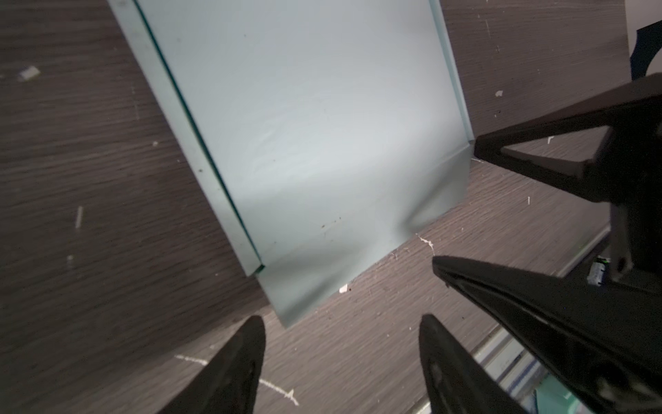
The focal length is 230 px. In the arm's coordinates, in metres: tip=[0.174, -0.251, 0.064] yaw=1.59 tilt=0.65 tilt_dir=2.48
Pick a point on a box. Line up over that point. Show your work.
Box: at (315, 144)
Where the gripper would land: (321, 313)
Gap right in the picture ≈ -0.006 m
Gap up in the picture ≈ 0.074 m
Picture right, in the arm's axes = (cos(yaw), sin(yaw)) = (cos(1.59), sin(1.59)) = (-0.019, 1.000)
Picture up, in the arm's axes = (-sin(yaw), cos(yaw)) = (-1.000, -0.019)
Move = gap right · picture right + gap up · picture up = -0.006 · (-0.019, 1.000) + 0.074 · (-1.000, -0.019) = (-0.074, -0.007) m
Goal = tip + move = (0.174, -0.251) + (-0.074, -0.007) = (0.100, -0.258) m
Length of the move = √((-0.074)² + (-0.007)²) = 0.074 m
Already lined up (within 0.02 m)? 0.074 ≥ 0.02, so no
